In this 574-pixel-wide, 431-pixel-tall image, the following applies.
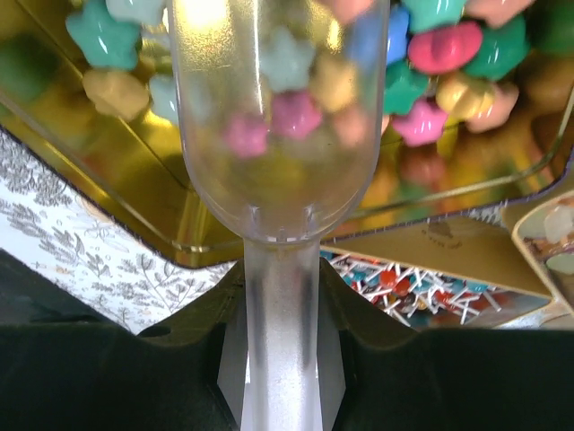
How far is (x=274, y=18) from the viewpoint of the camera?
0.273 ft

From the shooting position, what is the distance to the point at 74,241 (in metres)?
0.248

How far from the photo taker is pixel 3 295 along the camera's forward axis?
0.318m

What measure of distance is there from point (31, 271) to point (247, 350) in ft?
0.849

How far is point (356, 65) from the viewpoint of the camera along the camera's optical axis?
94mm

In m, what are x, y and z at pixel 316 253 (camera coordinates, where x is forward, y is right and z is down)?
(0.115, 0.009, 0.011)

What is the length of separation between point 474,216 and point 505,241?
0.027 metres

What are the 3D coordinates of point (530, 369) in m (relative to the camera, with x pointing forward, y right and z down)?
(0.032, 0.022, 0.014)

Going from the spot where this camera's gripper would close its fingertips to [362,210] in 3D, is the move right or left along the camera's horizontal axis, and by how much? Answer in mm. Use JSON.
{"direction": "right", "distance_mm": 36}

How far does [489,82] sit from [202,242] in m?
0.145

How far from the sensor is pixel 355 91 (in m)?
0.097

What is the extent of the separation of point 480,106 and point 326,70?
0.279 feet

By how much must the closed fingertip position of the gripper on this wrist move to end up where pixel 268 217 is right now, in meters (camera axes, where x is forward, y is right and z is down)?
(-0.045, -0.004, -0.020)

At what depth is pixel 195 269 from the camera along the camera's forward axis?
0.174m

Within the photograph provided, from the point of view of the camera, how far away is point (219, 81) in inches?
3.55

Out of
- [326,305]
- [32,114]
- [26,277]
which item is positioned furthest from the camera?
[26,277]

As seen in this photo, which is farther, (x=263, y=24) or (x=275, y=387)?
(x=275, y=387)

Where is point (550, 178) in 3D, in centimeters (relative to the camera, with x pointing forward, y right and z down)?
(13.0, 9.8, -1.5)

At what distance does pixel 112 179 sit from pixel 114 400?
127 mm

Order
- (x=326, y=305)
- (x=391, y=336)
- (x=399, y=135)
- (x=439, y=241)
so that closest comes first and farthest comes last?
(x=391, y=336), (x=326, y=305), (x=399, y=135), (x=439, y=241)

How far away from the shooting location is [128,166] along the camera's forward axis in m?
0.154

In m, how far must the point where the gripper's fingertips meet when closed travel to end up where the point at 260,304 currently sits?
0.037

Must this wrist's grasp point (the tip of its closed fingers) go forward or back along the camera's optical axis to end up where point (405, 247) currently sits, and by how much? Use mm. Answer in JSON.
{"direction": "forward", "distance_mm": 42}

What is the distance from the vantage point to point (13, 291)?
0.312 metres

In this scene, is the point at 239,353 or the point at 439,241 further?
the point at 439,241

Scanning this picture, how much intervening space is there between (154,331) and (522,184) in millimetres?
142

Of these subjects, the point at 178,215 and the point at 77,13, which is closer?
the point at 77,13
